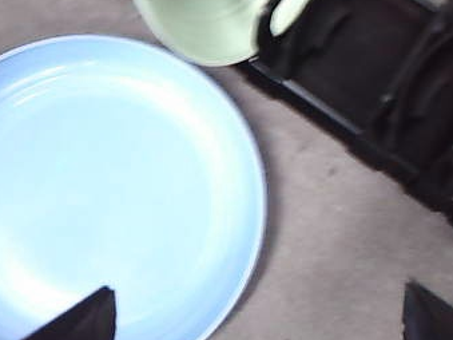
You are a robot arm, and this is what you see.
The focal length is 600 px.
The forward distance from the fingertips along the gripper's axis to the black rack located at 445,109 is 27.4 centimeters.
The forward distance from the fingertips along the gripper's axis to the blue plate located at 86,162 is 23.5 centimeters.
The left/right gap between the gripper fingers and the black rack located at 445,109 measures 12.1 centimeters to the right.
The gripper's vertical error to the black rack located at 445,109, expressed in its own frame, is 3.9 centimeters down.
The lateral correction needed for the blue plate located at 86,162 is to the left.
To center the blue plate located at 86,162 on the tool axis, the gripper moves 10.5 centimeters to the left and 6.1 centimeters down.
